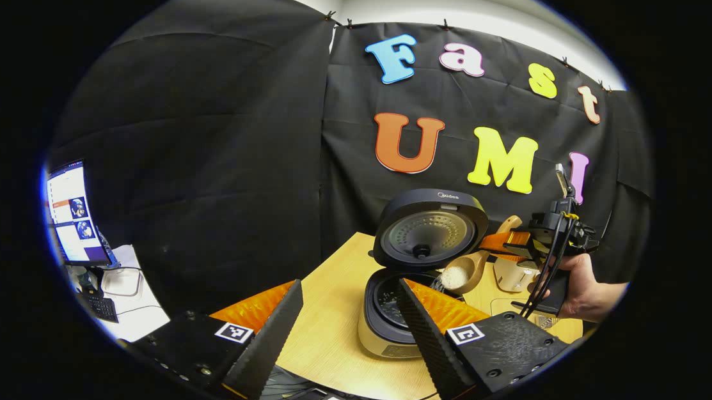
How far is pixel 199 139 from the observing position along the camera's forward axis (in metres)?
0.510

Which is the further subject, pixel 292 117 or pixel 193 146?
pixel 292 117

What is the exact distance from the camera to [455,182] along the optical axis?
32.20 inches

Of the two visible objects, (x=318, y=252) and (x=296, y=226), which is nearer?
(x=296, y=226)

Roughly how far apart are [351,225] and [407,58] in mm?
1011

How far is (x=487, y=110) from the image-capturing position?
0.679m

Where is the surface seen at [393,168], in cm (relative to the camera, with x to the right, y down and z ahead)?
(16.7, -16.1, 89.6)

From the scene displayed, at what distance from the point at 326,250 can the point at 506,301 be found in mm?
965

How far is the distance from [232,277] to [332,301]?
571 mm

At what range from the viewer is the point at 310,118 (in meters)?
0.856

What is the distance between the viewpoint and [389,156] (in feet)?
2.919

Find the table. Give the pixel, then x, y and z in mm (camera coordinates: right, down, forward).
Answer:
(327, 341), at (-63, 357, 346)

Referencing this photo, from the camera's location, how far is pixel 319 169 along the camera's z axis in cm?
99.4

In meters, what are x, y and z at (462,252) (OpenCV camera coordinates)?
(0.233, 0.132, 0.389)

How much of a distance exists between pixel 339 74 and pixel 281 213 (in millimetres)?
821

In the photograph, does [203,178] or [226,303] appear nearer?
[203,178]

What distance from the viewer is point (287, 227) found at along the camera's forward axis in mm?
936

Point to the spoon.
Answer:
(462,273)

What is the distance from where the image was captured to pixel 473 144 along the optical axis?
2.468ft
